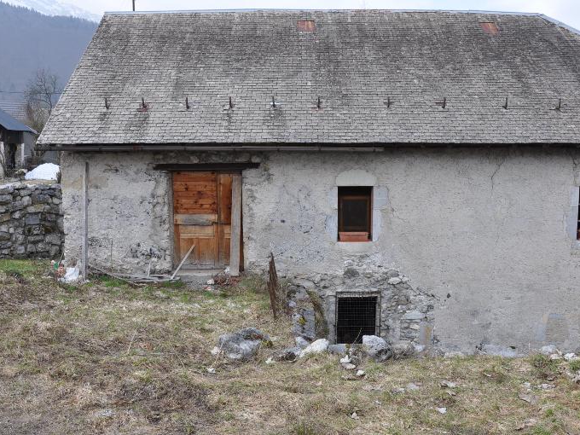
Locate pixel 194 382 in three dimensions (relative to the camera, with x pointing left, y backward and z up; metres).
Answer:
(1.01, -5.52, -1.76)

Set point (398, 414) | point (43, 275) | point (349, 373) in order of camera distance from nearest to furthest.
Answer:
point (398, 414) → point (349, 373) → point (43, 275)

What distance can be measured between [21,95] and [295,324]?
77873 mm

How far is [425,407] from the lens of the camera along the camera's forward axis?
5.06m

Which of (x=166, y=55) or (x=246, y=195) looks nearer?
(x=246, y=195)

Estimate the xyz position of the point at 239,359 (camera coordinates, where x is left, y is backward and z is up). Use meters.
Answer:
(0.62, -6.36, -1.74)

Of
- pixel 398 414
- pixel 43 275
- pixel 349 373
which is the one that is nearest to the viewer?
pixel 398 414

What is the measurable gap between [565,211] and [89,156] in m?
9.30

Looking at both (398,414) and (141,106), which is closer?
(398,414)

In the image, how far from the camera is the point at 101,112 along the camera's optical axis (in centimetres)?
1032

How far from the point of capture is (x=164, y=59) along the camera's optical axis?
1173cm

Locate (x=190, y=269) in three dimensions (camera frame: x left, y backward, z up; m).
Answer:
(2.02, -10.54, -1.07)

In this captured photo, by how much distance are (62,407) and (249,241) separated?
5.53m

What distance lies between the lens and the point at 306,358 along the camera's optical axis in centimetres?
632

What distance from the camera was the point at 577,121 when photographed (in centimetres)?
1009

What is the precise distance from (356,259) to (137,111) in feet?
17.2

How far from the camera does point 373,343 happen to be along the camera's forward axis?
674 cm

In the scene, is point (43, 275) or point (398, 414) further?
point (43, 275)

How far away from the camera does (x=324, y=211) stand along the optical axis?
10.0 m

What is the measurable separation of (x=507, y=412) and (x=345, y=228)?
5756mm

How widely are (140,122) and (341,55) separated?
193 inches

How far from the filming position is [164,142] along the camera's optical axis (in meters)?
9.59

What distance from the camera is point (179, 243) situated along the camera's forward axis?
10.5 metres
